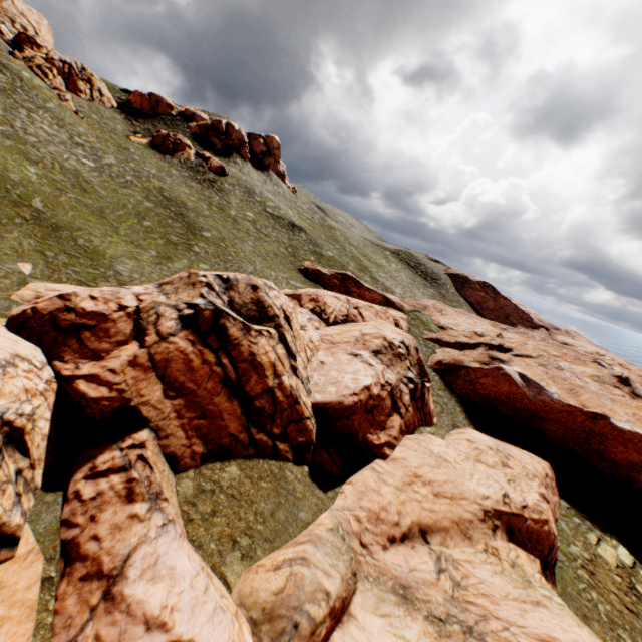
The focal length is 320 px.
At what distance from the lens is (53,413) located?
1403 centimetres

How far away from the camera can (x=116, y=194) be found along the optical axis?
34.7 meters

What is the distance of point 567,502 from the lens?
30.7 m

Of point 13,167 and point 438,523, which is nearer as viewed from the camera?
point 438,523

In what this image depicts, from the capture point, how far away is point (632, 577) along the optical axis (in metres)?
26.2

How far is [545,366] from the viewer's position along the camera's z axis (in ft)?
143

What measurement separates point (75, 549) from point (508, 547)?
22894 mm

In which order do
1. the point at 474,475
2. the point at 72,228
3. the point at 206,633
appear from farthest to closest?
the point at 72,228
the point at 474,475
the point at 206,633

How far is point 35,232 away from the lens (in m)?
23.5

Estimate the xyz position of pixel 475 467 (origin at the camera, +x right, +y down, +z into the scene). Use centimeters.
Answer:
(1184, 1123, 2453)

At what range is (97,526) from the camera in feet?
40.8

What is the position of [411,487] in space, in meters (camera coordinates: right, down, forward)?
(5.78, 10.56, 20.42)

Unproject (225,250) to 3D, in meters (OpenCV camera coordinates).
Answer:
(-11.01, -8.13, 36.91)

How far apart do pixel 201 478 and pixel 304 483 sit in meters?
5.97

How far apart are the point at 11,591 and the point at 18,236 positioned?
2202 centimetres

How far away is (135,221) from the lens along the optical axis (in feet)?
107

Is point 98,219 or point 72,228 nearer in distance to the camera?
point 72,228

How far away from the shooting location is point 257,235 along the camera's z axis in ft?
154

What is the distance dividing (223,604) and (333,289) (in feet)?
123

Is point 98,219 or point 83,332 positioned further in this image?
point 98,219

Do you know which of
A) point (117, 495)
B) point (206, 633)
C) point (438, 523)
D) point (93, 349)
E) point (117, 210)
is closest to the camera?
point (206, 633)

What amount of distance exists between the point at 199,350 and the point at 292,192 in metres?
62.7

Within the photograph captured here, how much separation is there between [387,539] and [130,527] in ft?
42.9
